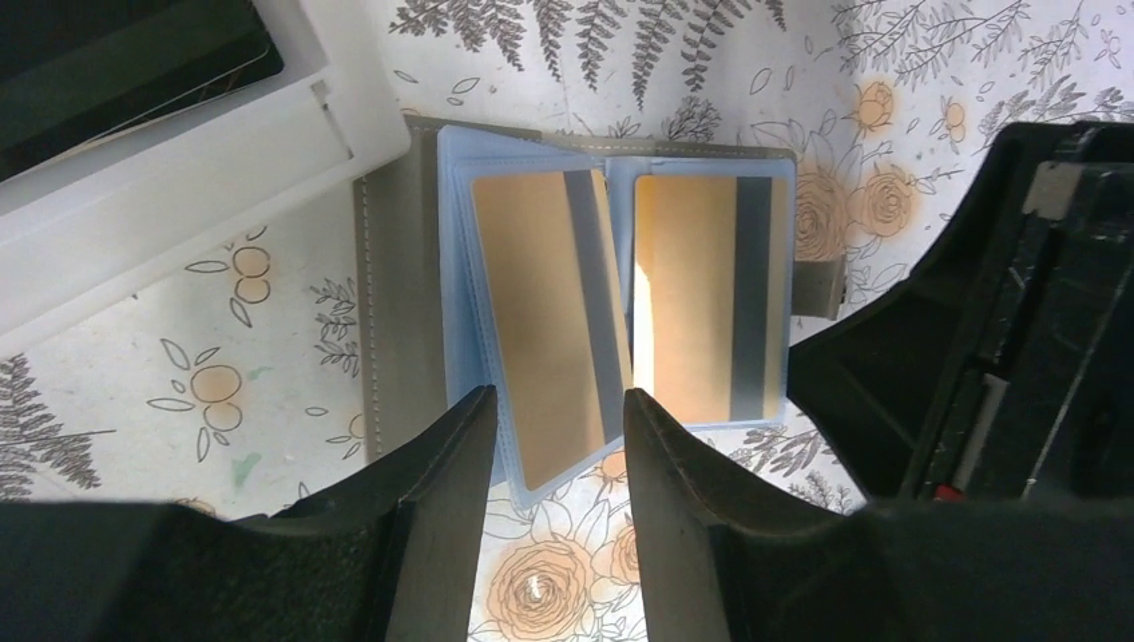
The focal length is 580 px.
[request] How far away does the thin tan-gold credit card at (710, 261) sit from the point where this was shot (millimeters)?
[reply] about 196mm
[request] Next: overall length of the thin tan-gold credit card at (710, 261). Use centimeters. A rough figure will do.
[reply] about 9cm
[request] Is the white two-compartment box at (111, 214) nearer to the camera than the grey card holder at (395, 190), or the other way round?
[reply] the white two-compartment box
